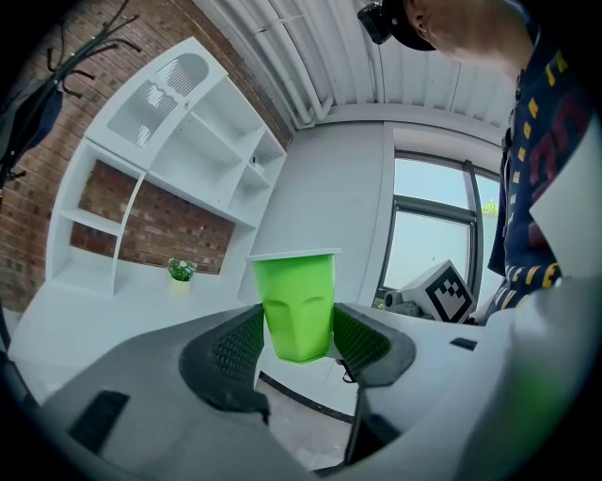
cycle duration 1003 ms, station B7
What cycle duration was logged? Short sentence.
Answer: The logged cycle duration was 1003 ms.
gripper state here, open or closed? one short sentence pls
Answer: The gripper is closed on the green cup.
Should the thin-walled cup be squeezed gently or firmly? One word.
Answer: Gently
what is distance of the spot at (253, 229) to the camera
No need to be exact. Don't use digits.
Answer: Thirty-eight inches.
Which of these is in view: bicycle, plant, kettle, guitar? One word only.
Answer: Plant
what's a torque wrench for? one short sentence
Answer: It tightens a fastener to a set torque.
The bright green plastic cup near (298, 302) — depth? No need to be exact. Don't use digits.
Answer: Three inches.
